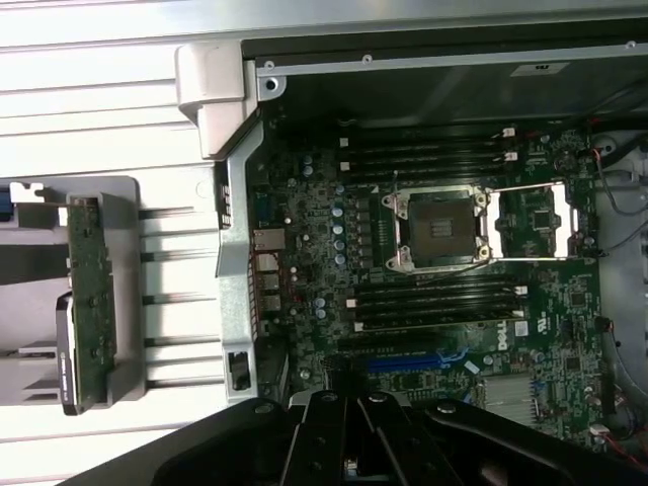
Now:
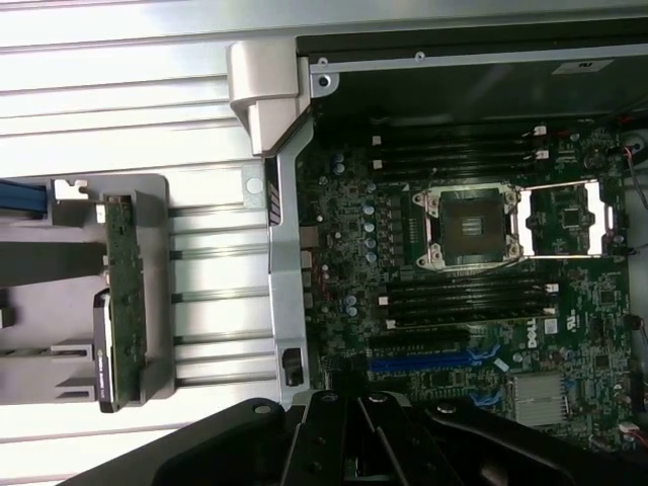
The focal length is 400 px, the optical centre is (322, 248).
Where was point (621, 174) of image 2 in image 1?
[591, 176]
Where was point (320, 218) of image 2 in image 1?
[288, 220]
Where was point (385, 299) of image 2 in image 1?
[353, 301]
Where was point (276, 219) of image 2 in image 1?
[230, 222]
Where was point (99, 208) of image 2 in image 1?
[61, 210]
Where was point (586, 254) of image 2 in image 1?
[553, 257]
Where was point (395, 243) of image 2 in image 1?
[364, 245]
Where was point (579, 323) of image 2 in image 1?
[550, 325]
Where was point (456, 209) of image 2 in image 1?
[425, 211]
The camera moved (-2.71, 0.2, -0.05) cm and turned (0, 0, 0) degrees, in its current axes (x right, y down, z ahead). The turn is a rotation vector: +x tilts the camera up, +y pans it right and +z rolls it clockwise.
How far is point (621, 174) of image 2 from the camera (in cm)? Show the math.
Match in image 1: (591, 176)
Lens distortion: small
Without the rotation = (591, 176) rotated by (0, 0, 0) degrees = (591, 176)
Shift in x = 591 - 621 = -30 px
Pixels from centre = 591 - 322 = 269 px
Depth = (focal length · move right - pixels from centre · move ahead) / shift = (400 · (-2.71) - 269 · (-0.05)) / (-30) = (-1084 - (-13.45)) / (-30) = -1070.55 / (-30) = 35.7 cm
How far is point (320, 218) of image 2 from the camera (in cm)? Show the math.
Match in image 1: (288, 220)
Lens distortion: small
Without the rotation = (288, 220) rotated by (0, 0, 0) degrees = (288, 220)
Shift in x = 288 - 320 = -32 px
Pixels from centre = 288 - 322 = -34 px
Depth = (focal length · move right - pixels from centre · move ahead) / shift = (400 · (-2.71) - (-34) · (-0.05)) / (-32) = (-1084 - 1.7) / (-32) = -1085.7 / (-32) = 33.9 cm
